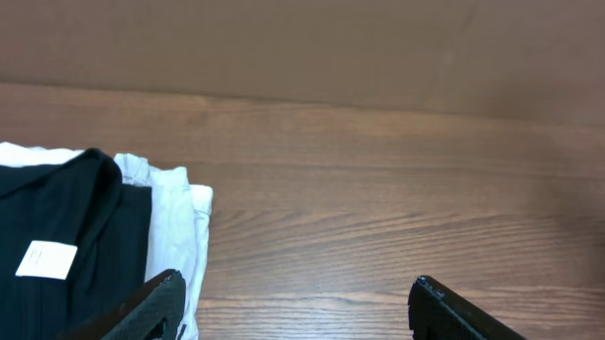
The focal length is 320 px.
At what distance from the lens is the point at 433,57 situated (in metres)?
0.583

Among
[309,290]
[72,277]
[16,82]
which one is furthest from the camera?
[16,82]

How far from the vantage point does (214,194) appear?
0.468 meters

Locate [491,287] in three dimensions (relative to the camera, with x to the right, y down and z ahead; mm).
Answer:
(260, 161, 438)

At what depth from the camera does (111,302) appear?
0.832 feet

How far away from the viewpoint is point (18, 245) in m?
0.246

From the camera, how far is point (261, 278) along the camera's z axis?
1.305ft

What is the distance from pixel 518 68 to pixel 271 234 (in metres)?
0.562

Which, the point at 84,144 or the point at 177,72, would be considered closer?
the point at 84,144

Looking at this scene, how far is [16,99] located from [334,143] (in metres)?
0.541

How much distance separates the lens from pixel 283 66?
0.575 meters

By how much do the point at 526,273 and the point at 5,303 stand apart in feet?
1.936

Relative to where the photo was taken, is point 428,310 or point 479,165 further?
point 479,165

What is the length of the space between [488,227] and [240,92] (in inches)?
19.20

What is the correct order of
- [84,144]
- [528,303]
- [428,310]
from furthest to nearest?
[84,144], [528,303], [428,310]

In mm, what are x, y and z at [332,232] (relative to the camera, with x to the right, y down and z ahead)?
(42, 89, 456)

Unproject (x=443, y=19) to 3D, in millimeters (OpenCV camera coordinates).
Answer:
(229, -246, 525)

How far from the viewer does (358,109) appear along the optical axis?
651 millimetres

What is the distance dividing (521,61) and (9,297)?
0.786 m

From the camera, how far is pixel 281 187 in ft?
1.624

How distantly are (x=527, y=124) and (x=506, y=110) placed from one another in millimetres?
65

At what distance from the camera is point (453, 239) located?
1.574 feet

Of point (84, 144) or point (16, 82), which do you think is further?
point (16, 82)
